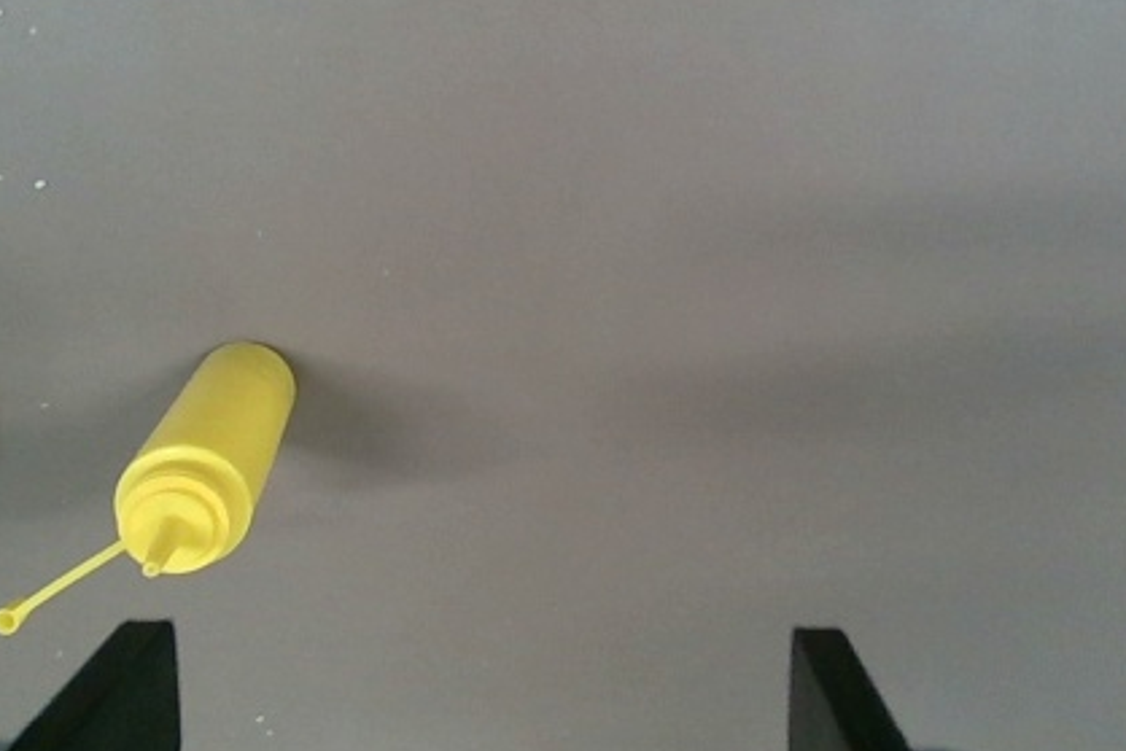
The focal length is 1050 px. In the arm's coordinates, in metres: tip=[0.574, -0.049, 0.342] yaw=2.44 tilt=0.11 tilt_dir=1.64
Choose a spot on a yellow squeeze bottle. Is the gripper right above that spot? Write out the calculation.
Yellow squeeze bottle: pixel (189, 488)
Spot straight below the gripper: (479, 258)
Offset right in the image ≈ -0.103 m
Offset up in the image ≈ -0.052 m
Image right, in the arm's axes = (cos(yaw), sin(yaw)) = (cos(2.44), sin(2.44)) = (-0.764, 0.645)
Image up, in the arm's axes = (-sin(yaw), cos(yaw)) = (-0.645, -0.764)
Move = offset right × image right + offset up × image up = -0.103 × (-0.764, 0.645) + (-0.052) × (-0.645, -0.764) = (0.112, -0.027) m
Goal = tip + move = (0.574, -0.049) + (0.112, -0.027) = (0.686, -0.076) m
Distance to move = √(0.112² + (-0.027)²) = 0.115 m
Lined up (within 0.02 m)? 0.115 ≥ 0.02, so no
